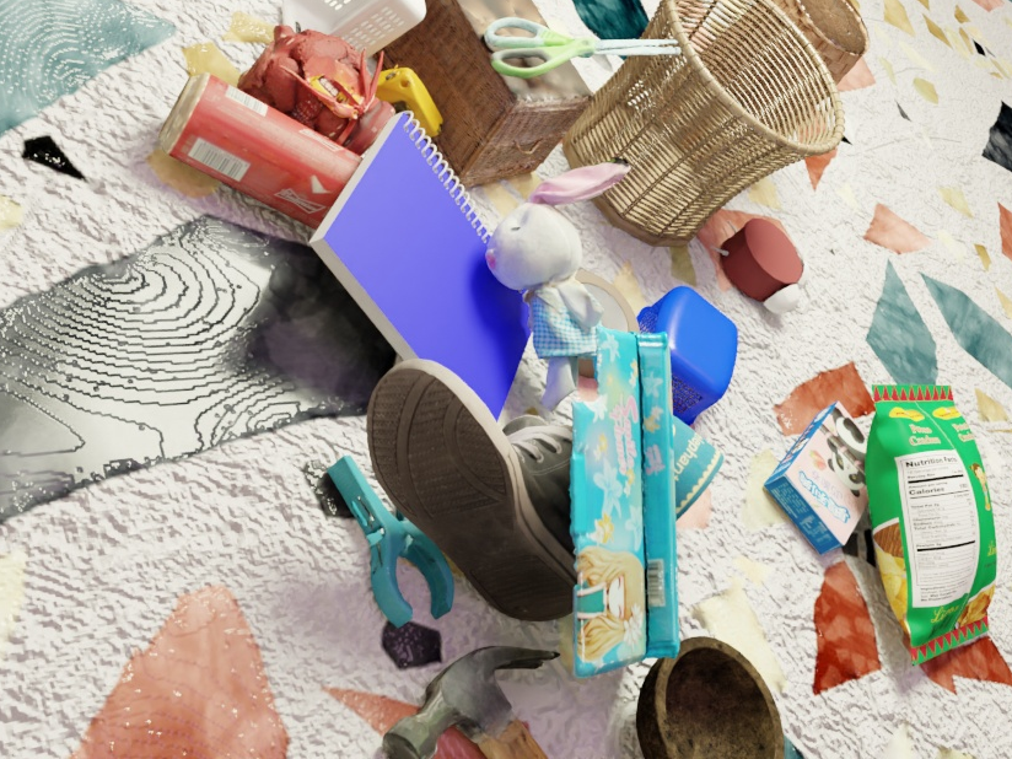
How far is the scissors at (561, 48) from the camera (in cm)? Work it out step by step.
Edges: (488, 26), (681, 53)
Physical size across the line of sight ≈ 16.6 cm
Size in pixels = √((681 - 488)² + (53 - 26)²) = 195 px
Focal length ≈ 1130 px
Distance = focal length · physical size / size in pixels = 1130 · 16.6 / 195 = 96.2 cm
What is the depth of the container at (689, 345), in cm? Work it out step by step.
Edges: (669, 290), (715, 403)
Physical size across the line of sight ≈ 11.2 cm
Size in pixels = √((715 - 669)² + (403 - 290)²) = 122 px
Distance = focal length · physical size / size in pixels = 1130 · 11.2 / 122 = 103.7 cm
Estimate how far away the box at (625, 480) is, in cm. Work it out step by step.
Edges: (621, 331), (627, 665)
Physical size across the line of sight ≈ 23.1 cm
Size in pixels = √((627 - 621)² + (665 - 331)²) = 334 px
Distance = focal length · physical size / size in pixels = 1130 · 23.1 / 334 = 78.2 cm
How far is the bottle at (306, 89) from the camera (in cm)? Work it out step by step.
Edges: (264, 49), (389, 119)
Physical size across the line of sight ≈ 11.2 cm
Size in pixels = √((389 - 264)² + (119 - 49)²) = 143 px
Distance = focal length · physical size / size in pixels = 1130 · 11.2 / 143 = 88.5 cm
